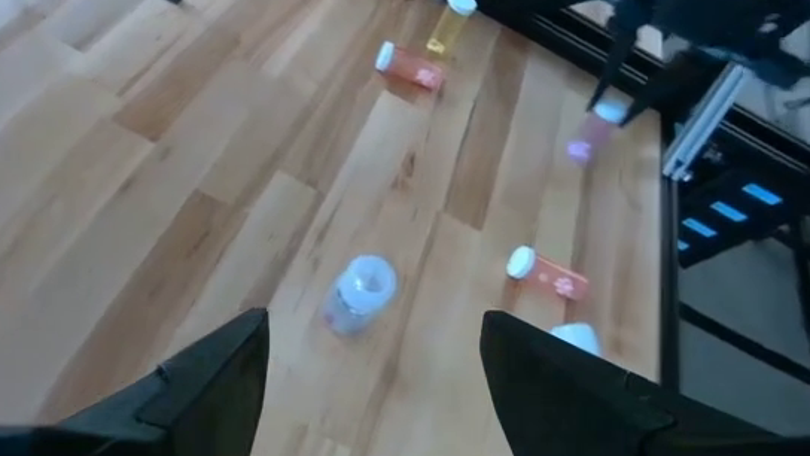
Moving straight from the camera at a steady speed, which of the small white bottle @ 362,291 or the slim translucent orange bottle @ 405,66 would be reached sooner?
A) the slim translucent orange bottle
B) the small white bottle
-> B
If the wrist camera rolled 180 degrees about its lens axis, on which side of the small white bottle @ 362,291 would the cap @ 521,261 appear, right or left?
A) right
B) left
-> B
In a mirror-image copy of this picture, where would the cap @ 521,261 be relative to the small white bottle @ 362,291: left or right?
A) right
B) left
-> B
